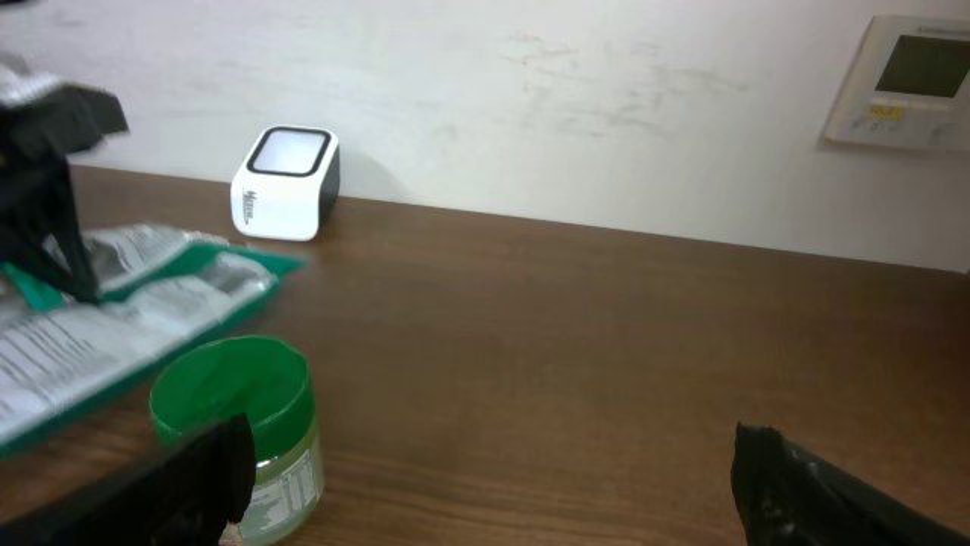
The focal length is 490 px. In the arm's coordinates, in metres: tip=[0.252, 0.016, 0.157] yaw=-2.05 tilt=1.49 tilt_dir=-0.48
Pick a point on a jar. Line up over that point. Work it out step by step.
Jar: pixel (244, 373)
Going straight down, the gripper lands: below the image
Gap right in the image ≈ -0.104 m
Gap up in the image ≈ 0.108 m
Image right, in the arm's axes = (cos(yaw), sin(yaw)) = (cos(-2.05), sin(-2.05)) = (-0.461, -0.887)
Image up, in the arm's axes = (-sin(yaw), cos(yaw)) = (0.887, -0.461)
Move = gap right · image right + gap up · image up = -0.104 · (-0.461, -0.887) + 0.108 · (0.887, -0.461) = (0.144, 0.042) m
Target = tip + move = (0.252, 0.016) + (0.144, 0.042) = (0.396, 0.058) m
Length of the move = √(0.144² + 0.042²) = 0.150 m
Lined up to begin with (within 0.02 m)? 0.150 ≥ 0.02, so no
